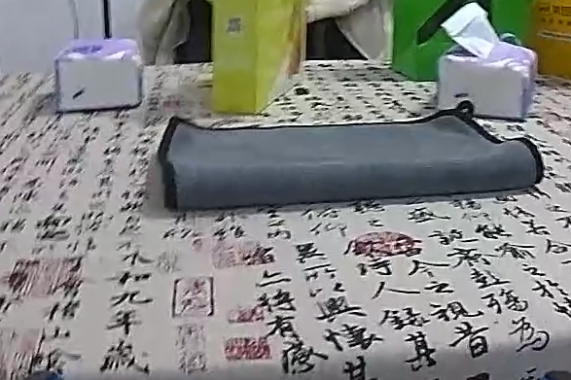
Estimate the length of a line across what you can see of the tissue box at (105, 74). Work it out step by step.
Physical size ≈ 9.7 cm
Edges: (55, 76), (141, 73)
Size in pixels = √((141 - 55)² + (76 - 73)²) = 86 px
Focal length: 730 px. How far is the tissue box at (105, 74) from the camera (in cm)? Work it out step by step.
Distance from the camera = focal length · physical size / size in pixels = 730 · 9.7 / 86 = 82.3 cm
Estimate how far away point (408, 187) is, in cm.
53.3
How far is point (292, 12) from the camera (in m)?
0.846
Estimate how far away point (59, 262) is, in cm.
43.2
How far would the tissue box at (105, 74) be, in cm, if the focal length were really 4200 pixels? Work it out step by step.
Distance from the camera = focal length · physical size / size in pixels = 4200 · 9.7 / 86 = 473.7 cm
